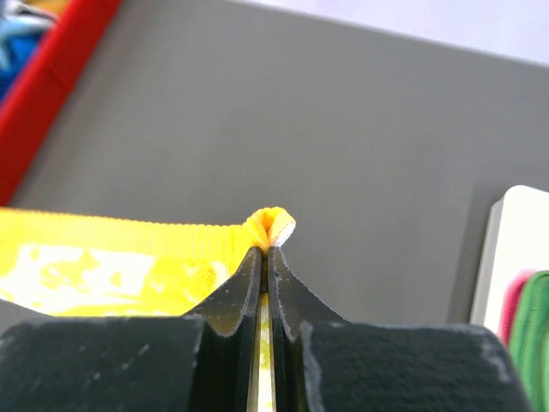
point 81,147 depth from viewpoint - 17.5 inches.
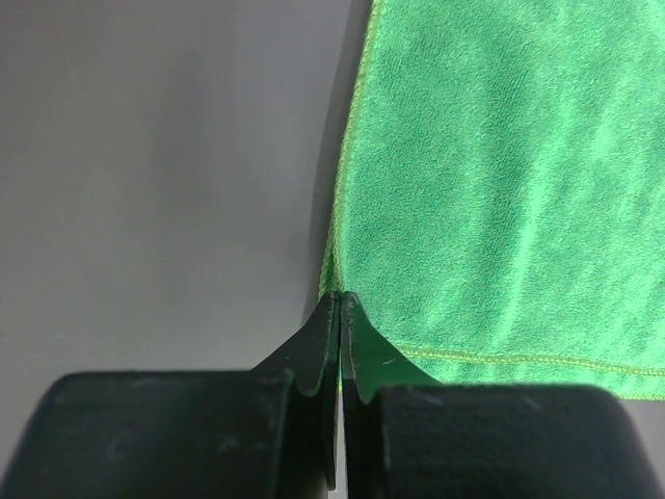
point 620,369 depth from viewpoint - 8.4 inches.
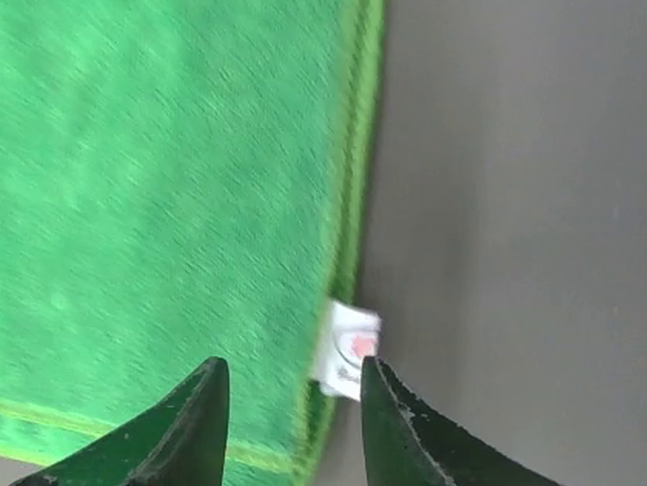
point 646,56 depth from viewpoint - 5.8 inches.
